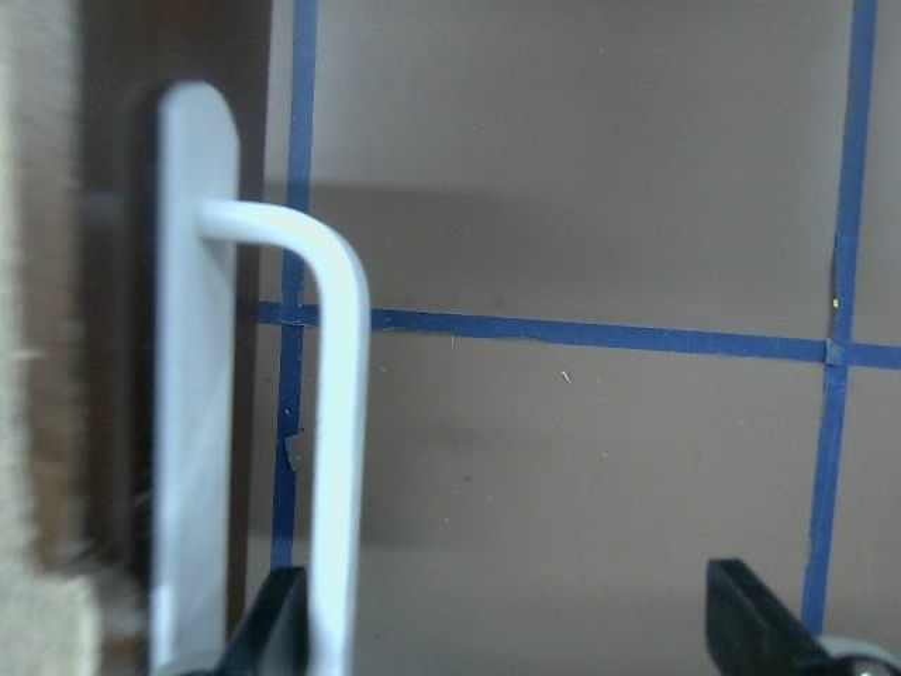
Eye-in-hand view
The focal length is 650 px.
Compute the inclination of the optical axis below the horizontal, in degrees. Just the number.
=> 86
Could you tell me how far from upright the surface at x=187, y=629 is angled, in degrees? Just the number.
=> 18
